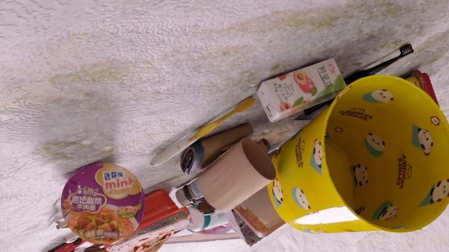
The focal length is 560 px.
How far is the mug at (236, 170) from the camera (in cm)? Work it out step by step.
Opposite edges: (198, 208), (270, 157)
Physical size parallel to the image plane ≈ 14.8 cm
Size in the image = √((270 - 198)² + (208 - 157)²) = 88 px
Distance = focal length × physical size / size in the image = 560 × 14.8 / 88 = 94.2 cm
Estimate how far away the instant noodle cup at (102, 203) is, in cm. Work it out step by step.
Opposite edges: (60, 203), (144, 203)
Physical size parallel to the image plane ≈ 12.0 cm
Size in the image = 144 - 60 = 84 px
Distance = focal length × physical size / size in the image = 560 × 12.0 / 84 = 80.0 cm
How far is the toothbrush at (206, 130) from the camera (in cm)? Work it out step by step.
Opposite edges: (151, 164), (254, 98)
Physical size parallel to the image plane ≈ 18.5 cm
Size in the image = √((254 - 151)² + (164 - 98)²) = 122 px
Distance = focal length × physical size / size in the image = 560 × 18.5 / 122 = 84.9 cm
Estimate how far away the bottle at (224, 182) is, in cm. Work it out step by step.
Opposite edges: (186, 205), (261, 154)
Physical size parallel to the image plane ≈ 17.5 cm
Size in the image = √((261 - 186)² + (205 - 154)²) = 91 px
Distance = focal length × physical size / size in the image = 560 × 17.5 / 91 = 107.7 cm
